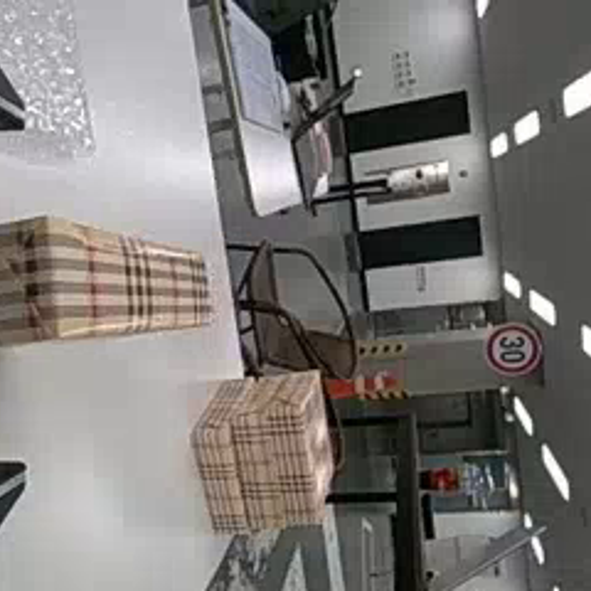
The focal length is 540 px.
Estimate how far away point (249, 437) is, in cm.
44.3
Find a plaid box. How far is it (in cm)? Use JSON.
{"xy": [33, 279], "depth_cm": 13.2}
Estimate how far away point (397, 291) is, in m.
8.51
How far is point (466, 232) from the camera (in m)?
8.08
